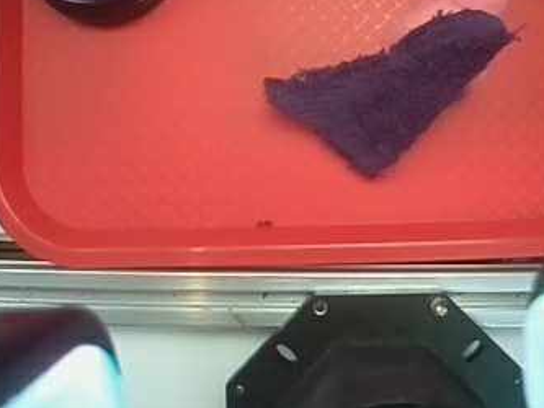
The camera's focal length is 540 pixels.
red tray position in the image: (324, 190)
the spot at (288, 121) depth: 11.6 in
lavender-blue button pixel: no lavender-blue button in view
